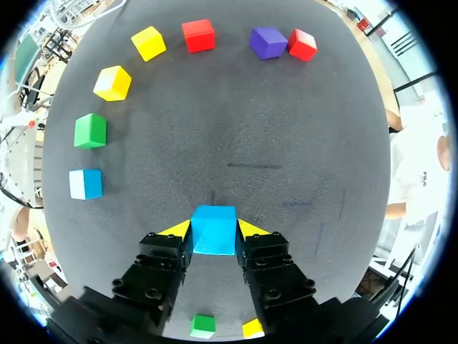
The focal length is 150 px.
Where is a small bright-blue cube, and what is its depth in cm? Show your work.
Location: (213, 222)
Edge pixels: (192, 230), (235, 230)
Size in the image = 235 - 192 = 43 px
Physical size ~ 2.7 cm
Depth = focal length * physical size / size in the image = 150 * 2.7 / 43 = 9.4 cm
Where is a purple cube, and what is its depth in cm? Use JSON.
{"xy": [268, 42], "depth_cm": 11.0}
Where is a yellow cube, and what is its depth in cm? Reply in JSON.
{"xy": [153, 44], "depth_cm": 11.7}
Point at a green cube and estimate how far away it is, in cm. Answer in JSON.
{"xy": [91, 140], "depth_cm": 10.7}
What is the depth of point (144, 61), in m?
0.136
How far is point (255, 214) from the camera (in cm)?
13.5
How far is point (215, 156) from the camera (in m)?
0.135
